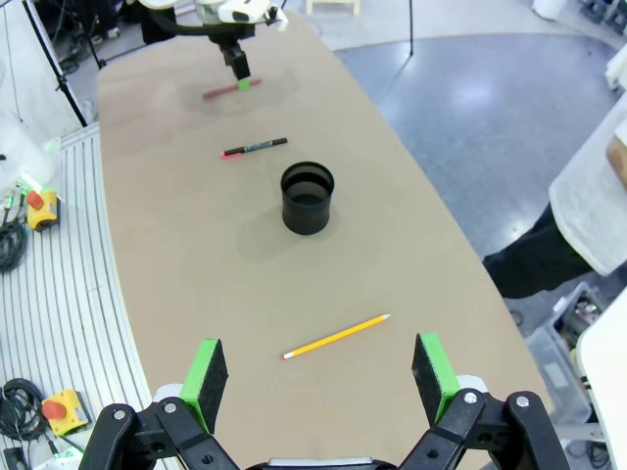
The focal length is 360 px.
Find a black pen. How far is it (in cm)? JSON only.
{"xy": [233, 152], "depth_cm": 66.4}
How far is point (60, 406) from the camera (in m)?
0.499
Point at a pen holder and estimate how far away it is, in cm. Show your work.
Position in the image: (308, 183)
Edges: (307, 162), (307, 234)
Apparent size = 234 − 162 = 72 px
Physical size ≈ 12.0 cm
Depth = focal length × physical size ÷ apparent size = 360 × 12.0 ÷ 72 = 60.0 cm
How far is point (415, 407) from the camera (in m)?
0.492
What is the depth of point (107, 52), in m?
2.146
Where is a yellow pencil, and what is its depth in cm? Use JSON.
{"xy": [379, 318], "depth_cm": 54.4}
